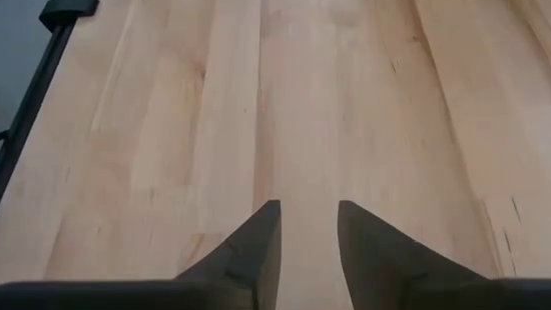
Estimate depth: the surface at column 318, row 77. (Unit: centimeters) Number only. 25.3
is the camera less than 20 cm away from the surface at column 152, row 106 no
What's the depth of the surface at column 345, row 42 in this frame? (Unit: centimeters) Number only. 26.7
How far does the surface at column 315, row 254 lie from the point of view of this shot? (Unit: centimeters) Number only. 18.8
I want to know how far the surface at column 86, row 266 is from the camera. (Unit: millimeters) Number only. 208
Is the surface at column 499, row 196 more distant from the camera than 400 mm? no
